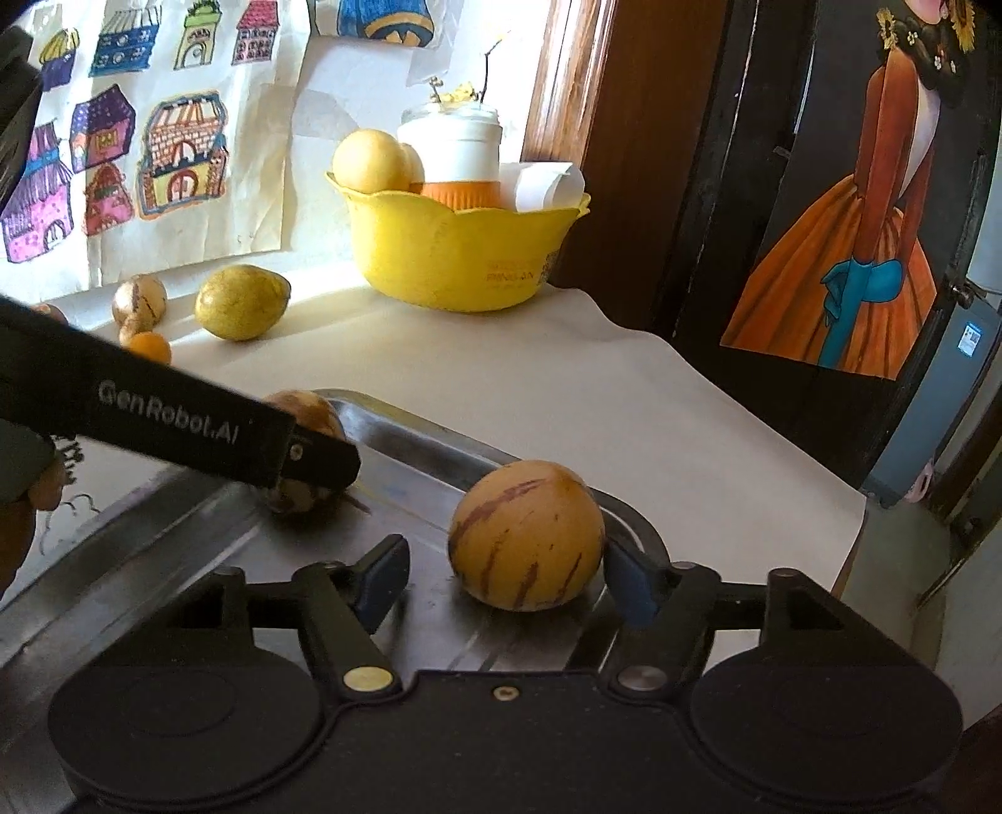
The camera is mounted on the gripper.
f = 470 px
The small orange at <154, 343> lies at a distance from the pale round fruit at <370, 162> of about 18.4 centimetres.
The striped fruit at <526, 535> sits 13.3 centimetres from the camera.
Checking the pale round fruit at <370, 162> against the metal tray, the one with less depth is the metal tray.
The physical width of the striped fruit at <526, 535> comes out to 4.9 centimetres.
